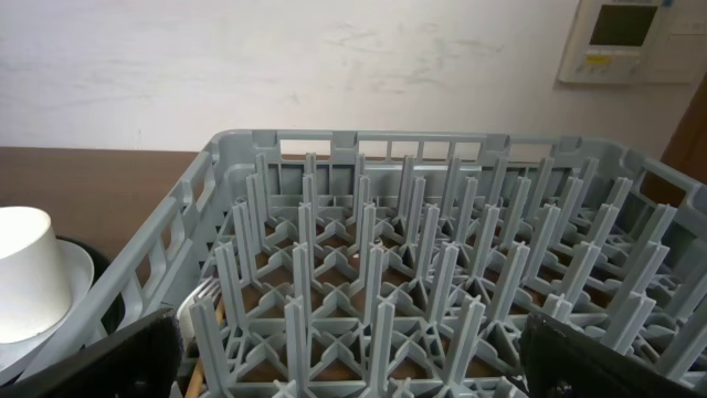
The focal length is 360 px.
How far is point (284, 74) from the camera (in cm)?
56.6
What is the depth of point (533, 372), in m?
0.089
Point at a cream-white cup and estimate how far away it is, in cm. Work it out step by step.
Position in the image: (35, 292)
Edges: (35, 209), (35, 334)
Span in pixels = 334 − 209 = 125 px
Actual span ≈ 9.4 cm
Depth = focal length × actual span / span in pixels = 360 × 9.4 / 125 = 27.1 cm
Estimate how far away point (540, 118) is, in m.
0.611
